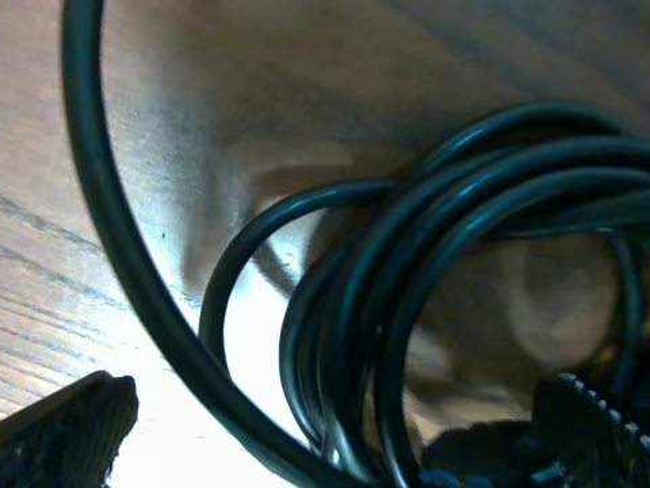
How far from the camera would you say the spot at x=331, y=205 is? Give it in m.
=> 0.108 m
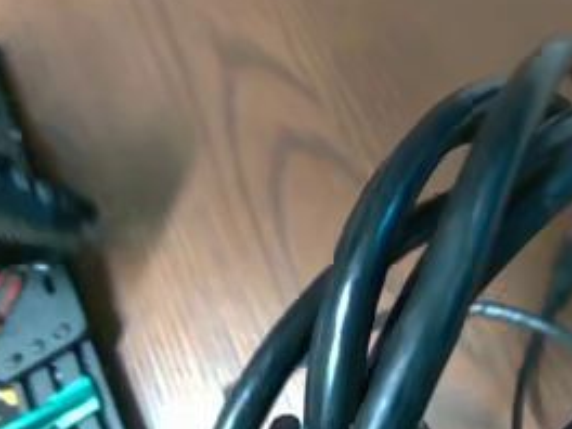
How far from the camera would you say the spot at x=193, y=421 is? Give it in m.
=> 0.432 m
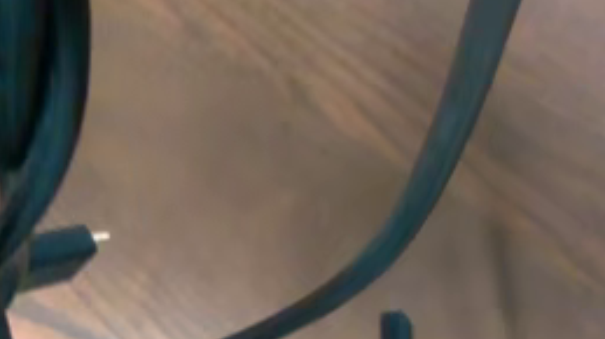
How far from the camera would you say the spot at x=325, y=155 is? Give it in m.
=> 0.462 m
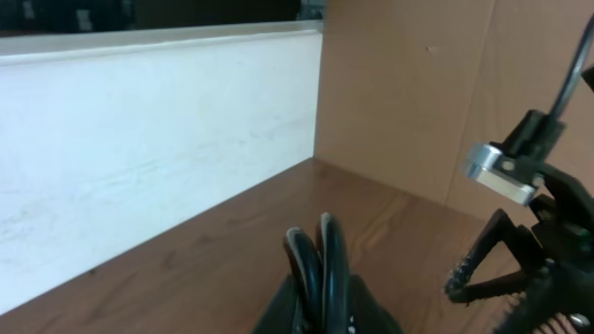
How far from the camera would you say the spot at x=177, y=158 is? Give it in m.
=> 0.746 m
